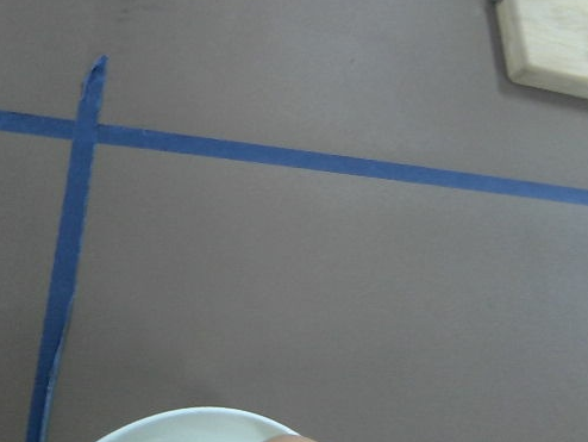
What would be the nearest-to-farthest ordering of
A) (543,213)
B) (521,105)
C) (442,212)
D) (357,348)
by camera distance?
1. (357,348)
2. (442,212)
3. (543,213)
4. (521,105)

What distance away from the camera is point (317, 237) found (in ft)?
0.862

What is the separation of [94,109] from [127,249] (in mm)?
69

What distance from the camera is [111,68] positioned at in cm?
25.7

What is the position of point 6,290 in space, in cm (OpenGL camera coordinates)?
(-11.2, -2.7, -21.1)

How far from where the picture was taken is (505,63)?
0.342 metres

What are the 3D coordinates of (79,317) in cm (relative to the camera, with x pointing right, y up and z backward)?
(-8.5, -3.8, -21.7)

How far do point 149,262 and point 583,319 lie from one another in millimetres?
223

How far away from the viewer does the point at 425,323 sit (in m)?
0.266

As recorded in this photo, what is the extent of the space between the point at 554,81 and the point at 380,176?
0.135m

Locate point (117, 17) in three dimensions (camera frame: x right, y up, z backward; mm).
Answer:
(-87, 101, -267)

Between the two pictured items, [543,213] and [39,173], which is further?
[543,213]

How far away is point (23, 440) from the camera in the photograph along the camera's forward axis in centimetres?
19.7

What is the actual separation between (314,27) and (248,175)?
3.98 inches

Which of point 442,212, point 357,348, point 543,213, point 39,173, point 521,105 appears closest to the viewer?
point 39,173

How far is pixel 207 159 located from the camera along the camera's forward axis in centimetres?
25.8

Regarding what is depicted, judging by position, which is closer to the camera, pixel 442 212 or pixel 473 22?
pixel 442 212

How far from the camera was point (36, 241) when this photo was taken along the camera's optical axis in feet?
0.724

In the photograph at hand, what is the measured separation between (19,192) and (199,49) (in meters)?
0.113

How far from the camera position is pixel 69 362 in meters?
0.210

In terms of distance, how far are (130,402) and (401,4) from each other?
0.265 meters

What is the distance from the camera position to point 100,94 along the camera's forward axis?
25.1 centimetres

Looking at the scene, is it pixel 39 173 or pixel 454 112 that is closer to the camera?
pixel 39 173
